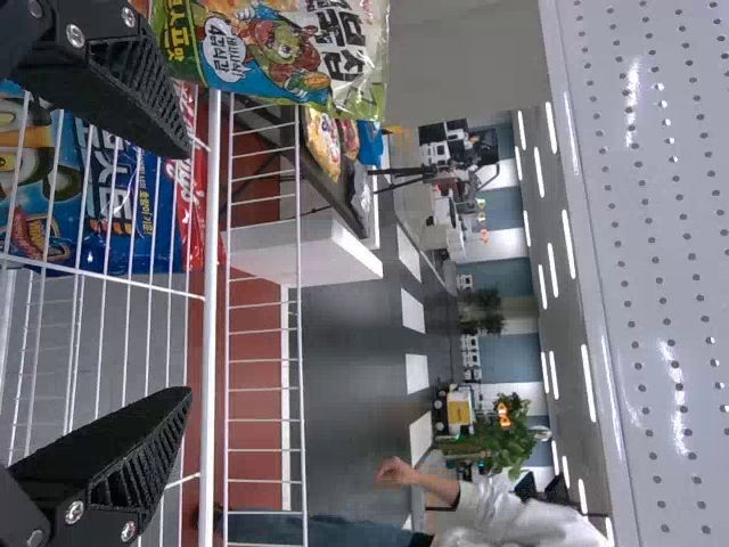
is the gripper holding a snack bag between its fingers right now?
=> no, there's nothing held between the two fingers.
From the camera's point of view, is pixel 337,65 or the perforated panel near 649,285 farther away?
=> pixel 337,65
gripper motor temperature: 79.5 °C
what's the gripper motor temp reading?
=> 79.5 °C
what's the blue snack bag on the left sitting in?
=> a white wire rack
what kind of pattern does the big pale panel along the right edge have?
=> it's covered in rows of small round holes.
